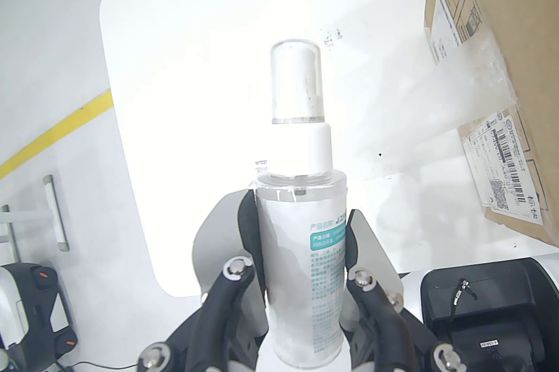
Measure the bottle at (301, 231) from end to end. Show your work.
Real size ~ 14.7 cm
Opposite edges: (301, 40), (301, 367)
Apparent size = 367 - 40 = 327 px
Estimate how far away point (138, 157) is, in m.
0.442
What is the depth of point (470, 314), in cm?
63.5
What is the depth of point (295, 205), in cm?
9.7
